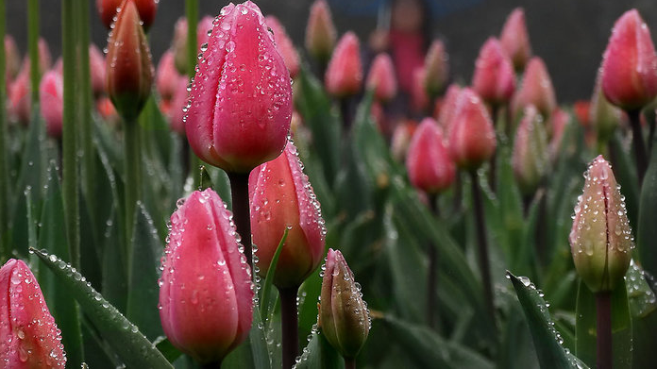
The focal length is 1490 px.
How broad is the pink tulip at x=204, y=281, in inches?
1.3 in
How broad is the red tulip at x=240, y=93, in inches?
1.5 in
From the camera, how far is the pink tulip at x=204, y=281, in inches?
20.9 in
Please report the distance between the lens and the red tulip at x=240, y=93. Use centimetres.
57.1 cm
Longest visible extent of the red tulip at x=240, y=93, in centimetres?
6.5 cm
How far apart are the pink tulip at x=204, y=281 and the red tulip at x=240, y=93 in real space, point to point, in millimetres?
78 mm
